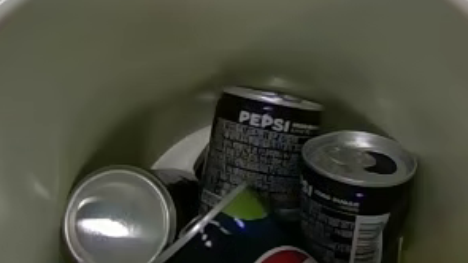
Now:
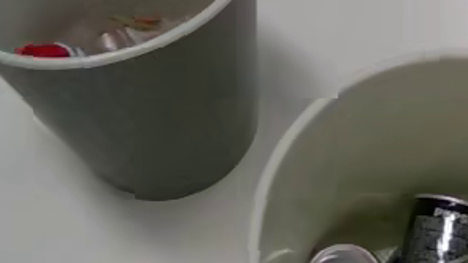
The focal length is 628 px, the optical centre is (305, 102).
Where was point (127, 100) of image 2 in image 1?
out of view
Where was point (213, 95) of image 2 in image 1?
out of view
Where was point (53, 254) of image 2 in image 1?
out of view
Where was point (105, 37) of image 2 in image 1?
out of view
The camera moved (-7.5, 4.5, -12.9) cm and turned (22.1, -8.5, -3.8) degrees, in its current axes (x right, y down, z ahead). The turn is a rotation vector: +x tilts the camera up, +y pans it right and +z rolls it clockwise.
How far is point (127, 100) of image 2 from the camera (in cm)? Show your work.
In image 1: out of view, so can't triangulate
Depth by eye ≈ 36.6 cm
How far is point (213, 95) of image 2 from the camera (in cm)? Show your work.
In image 1: out of view, so can't triangulate
Depth by eye ≈ 41.5 cm
